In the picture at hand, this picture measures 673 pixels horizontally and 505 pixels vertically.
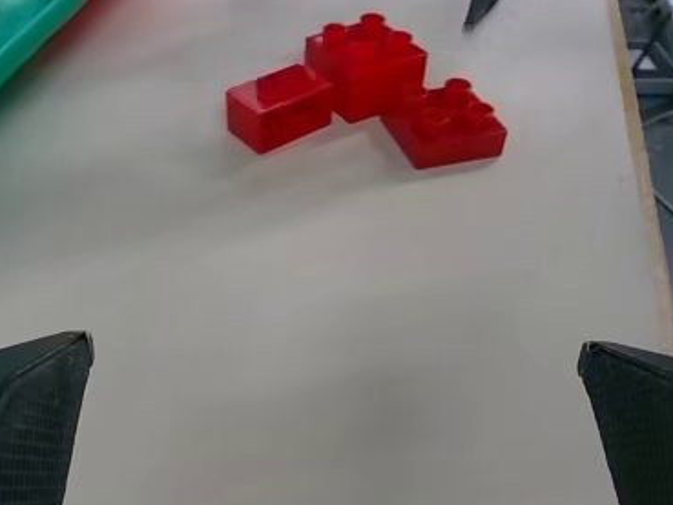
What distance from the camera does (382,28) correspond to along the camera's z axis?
247mm

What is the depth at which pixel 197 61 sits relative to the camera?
27.9 cm

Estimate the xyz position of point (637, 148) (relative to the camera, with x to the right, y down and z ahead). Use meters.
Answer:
(0.098, -0.034, 0.246)

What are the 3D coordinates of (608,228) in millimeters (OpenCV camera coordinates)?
(79, -7, 217)

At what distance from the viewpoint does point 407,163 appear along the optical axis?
0.239 meters

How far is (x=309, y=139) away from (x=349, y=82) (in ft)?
0.076

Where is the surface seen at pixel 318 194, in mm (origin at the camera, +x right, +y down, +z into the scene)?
(-6, -18, 226)

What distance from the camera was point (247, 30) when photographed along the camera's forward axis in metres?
0.295

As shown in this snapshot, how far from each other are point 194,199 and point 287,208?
2.9cm

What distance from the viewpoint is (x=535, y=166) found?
0.783 ft

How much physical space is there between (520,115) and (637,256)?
0.072 meters

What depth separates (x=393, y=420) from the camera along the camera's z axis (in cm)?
16.1

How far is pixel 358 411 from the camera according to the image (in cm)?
16.3

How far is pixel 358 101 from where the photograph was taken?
0.792 ft

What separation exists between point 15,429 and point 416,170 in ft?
0.594

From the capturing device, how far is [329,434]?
157mm

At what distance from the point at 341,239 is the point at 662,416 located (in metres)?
0.136

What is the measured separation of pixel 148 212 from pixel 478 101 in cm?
11.1
